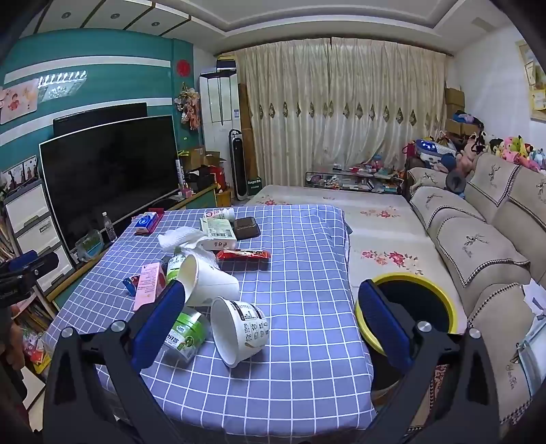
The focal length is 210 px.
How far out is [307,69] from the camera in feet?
7.336

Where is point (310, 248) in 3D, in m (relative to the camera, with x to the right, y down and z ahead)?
(0.087, 0.055, 0.458)

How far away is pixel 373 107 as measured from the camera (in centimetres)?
221.3

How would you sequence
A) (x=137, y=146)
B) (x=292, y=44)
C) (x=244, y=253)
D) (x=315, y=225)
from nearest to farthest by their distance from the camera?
(x=244, y=253), (x=315, y=225), (x=137, y=146), (x=292, y=44)

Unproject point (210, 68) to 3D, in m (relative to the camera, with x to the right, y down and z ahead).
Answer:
(-0.820, -2.099, 2.193)

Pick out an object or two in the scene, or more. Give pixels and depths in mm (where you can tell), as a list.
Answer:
- beige sofa [478, 246]
- red wrapper [243, 254]: 394 mm
- white bowl [238, 329]: 197 mm
- floral mat [382, 222]: 1626 mm
- small green bottle [186, 336]: 226 mm
- yellow-rimmed black bin [409, 303]: 398 mm

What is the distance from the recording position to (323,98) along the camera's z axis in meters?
2.388

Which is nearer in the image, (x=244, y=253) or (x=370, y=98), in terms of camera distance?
(x=244, y=253)

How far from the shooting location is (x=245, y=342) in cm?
19.7

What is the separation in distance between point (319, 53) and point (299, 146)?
140.4cm

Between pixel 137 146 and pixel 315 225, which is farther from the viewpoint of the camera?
pixel 137 146

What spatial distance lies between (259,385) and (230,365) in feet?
0.141

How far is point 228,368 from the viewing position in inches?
8.66

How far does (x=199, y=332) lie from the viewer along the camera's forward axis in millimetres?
244

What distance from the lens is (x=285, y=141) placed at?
282.3 cm

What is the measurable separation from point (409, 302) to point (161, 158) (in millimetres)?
2202

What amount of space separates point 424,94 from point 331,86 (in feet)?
4.267

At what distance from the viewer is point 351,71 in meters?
2.057
